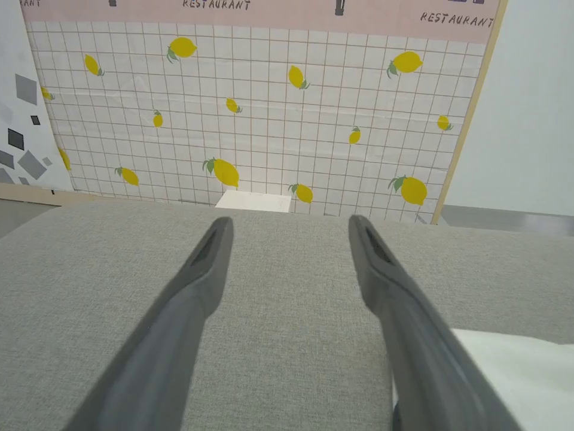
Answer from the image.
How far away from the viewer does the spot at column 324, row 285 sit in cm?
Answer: Somewhere near 29.9 centimeters.
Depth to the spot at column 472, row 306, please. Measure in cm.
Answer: 28.3 centimeters.
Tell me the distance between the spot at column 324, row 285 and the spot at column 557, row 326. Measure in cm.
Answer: Around 21.4 centimeters, point to point.
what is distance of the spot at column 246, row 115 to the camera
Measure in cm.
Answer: The camera is 81.5 centimeters from the spot at column 246, row 115.
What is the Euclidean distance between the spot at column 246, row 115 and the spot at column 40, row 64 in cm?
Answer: ~61.4 centimeters
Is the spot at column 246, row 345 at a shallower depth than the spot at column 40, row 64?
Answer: Yes
